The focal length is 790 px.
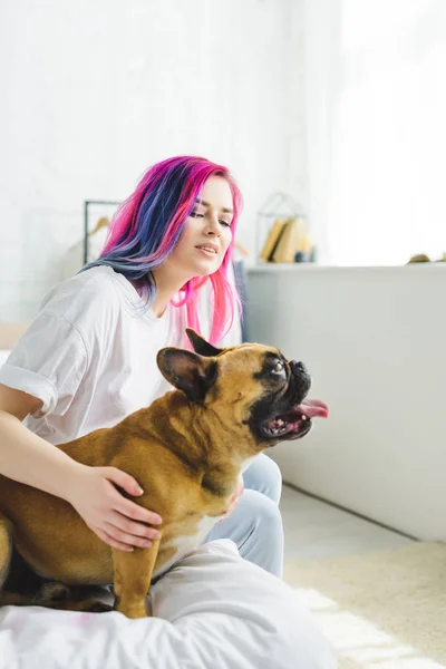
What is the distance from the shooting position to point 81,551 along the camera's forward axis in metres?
1.12

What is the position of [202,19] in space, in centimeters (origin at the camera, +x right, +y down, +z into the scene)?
(-10, -153, 383)

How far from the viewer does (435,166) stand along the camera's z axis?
296 cm

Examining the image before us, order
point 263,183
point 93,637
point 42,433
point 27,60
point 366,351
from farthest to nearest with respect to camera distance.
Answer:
point 263,183 > point 27,60 > point 366,351 > point 42,433 > point 93,637

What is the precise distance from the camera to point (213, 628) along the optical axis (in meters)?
1.08

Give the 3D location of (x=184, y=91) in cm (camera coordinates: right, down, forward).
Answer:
(-19, -117, 381)

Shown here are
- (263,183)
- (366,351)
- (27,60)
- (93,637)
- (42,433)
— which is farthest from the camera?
(263,183)

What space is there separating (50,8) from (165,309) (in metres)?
2.47

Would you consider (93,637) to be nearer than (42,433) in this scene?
Yes

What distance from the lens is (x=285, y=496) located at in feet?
10.7

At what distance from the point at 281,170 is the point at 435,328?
1738 mm

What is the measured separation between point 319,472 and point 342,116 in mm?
1537

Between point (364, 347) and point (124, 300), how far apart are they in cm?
173

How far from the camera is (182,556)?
122 cm

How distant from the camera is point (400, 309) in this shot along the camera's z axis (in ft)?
8.98

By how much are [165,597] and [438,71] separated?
2.42m

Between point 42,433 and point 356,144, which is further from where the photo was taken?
point 356,144

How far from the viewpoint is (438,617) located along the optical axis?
2.01 metres

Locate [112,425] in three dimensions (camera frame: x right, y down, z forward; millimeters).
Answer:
(-194, 159, 1378)

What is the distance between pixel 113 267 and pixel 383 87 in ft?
7.24

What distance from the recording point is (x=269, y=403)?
1.07 m

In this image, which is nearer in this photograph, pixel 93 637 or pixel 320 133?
pixel 93 637

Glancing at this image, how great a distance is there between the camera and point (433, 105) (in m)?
2.97
